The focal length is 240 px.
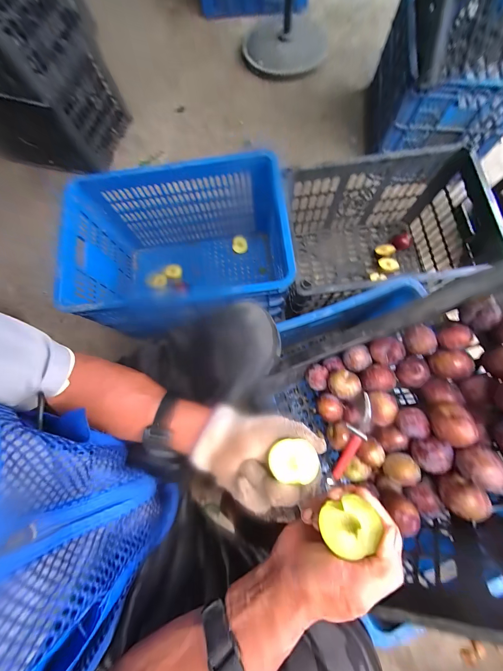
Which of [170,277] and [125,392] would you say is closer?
[125,392]

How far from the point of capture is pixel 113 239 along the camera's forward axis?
72.4 centimetres

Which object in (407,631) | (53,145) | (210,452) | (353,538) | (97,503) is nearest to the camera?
(353,538)

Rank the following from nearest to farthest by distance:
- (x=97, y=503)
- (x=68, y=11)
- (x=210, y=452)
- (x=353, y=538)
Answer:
(x=353, y=538), (x=97, y=503), (x=210, y=452), (x=68, y=11)

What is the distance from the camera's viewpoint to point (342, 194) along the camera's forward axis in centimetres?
73.1

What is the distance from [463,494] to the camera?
0.362 meters

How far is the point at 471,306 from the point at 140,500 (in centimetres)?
56.1

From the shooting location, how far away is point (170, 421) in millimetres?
295

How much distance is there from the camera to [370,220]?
0.838 m

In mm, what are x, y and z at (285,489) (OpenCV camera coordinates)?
(36, 165, 256)

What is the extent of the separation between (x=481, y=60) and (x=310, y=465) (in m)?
1.116

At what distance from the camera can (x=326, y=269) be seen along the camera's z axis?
2.789ft

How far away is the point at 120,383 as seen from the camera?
0.985 feet

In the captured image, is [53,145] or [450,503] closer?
[450,503]

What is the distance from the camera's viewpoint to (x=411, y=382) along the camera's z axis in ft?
1.531

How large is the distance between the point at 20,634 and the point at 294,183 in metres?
0.836

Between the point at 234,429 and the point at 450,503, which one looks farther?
the point at 450,503

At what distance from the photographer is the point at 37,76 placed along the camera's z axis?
0.644 metres

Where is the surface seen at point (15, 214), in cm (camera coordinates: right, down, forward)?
(-89.4, -45.9, 90.6)

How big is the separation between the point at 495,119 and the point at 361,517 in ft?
3.923

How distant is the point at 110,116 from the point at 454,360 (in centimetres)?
126.5

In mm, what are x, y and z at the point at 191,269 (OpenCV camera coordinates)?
(-237, -262, 945)

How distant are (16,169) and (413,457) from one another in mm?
1552
